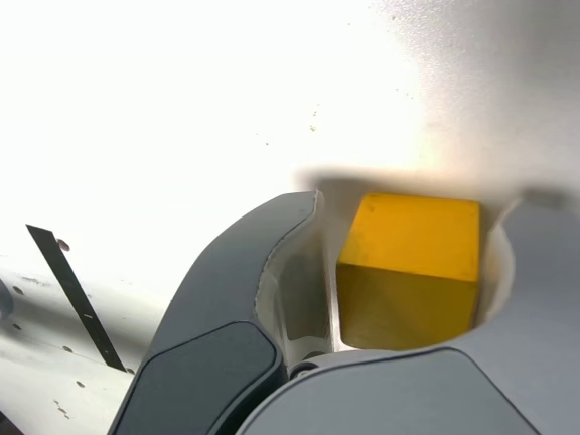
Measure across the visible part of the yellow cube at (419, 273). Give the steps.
Real span ≈ 3.8 cm
Edges: (337, 269), (477, 277)
Apparent span = sqrt((477 - 337)^2 + (277 - 269)^2) = 140 px
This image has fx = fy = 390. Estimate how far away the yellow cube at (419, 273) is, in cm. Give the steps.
Distance = focal length * real span / apparent span = 390 * 3.8 / 140 = 10.6 cm
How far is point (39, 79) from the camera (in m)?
0.162
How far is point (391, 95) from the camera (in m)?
0.121
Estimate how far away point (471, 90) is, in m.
0.113
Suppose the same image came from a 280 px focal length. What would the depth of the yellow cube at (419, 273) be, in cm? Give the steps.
Distance = focal length * real span / apparent span = 280 * 3.8 / 140 = 7.6 cm
